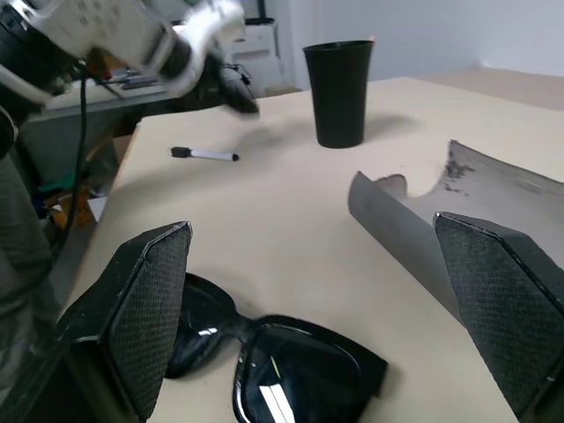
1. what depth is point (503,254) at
2.8in.
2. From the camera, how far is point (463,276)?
3.4in.
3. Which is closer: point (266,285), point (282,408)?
Point (282,408).
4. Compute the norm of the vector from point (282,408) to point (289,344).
1.0in.
